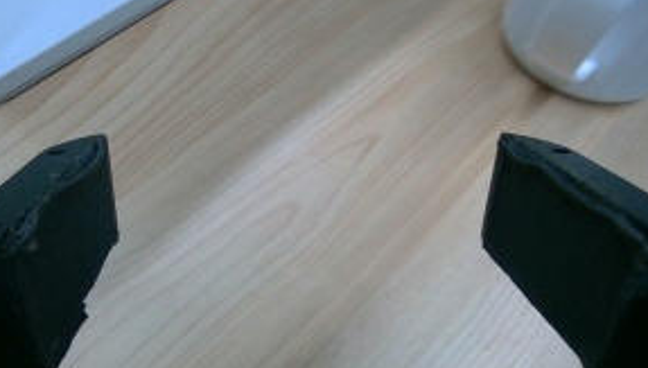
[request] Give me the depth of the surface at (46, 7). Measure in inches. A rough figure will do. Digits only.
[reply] 9
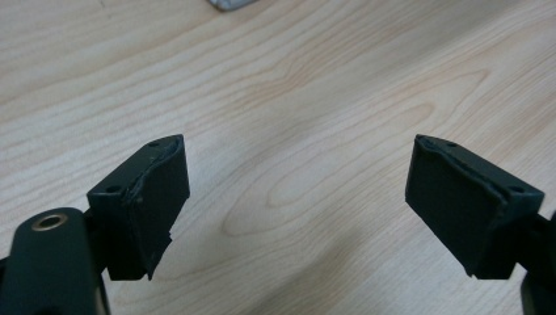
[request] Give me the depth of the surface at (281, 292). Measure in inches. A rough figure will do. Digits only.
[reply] 4
